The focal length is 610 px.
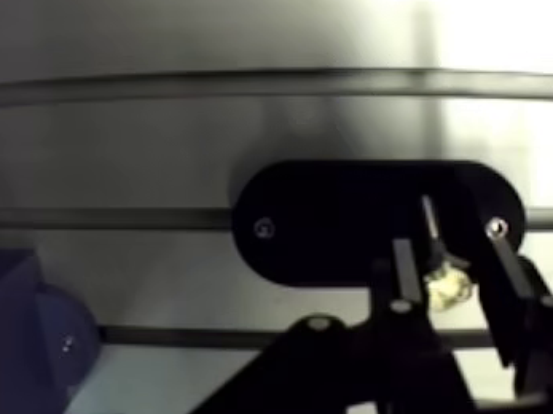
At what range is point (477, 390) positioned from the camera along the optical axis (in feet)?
0.774

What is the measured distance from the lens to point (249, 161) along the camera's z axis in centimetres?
21.7

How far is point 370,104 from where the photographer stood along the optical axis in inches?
8.16

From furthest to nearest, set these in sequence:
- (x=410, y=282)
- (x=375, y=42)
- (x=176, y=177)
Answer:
1. (x=176, y=177)
2. (x=375, y=42)
3. (x=410, y=282)

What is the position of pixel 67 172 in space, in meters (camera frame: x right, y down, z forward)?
(-0.080, -0.013, 0.225)

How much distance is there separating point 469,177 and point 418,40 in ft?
0.165

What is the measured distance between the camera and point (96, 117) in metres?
0.218

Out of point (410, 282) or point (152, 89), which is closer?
point (410, 282)

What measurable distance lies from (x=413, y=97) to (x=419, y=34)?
0.073 ft

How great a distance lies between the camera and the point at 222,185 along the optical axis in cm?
22.1

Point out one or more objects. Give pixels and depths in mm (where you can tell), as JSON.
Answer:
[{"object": "slotted table", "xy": [230, 13], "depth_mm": 203}, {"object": "bolt", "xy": [443, 284]}, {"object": "black oval plate", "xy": [314, 225], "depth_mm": 209}]

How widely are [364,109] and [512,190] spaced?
0.059 metres

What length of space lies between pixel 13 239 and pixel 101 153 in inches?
2.21

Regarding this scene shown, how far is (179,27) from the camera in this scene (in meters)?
0.207

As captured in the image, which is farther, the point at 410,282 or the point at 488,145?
the point at 488,145

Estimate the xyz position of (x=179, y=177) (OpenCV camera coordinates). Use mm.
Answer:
(-35, -11, 222)

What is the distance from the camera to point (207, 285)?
0.763 feet

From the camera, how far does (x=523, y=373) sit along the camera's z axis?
132 millimetres
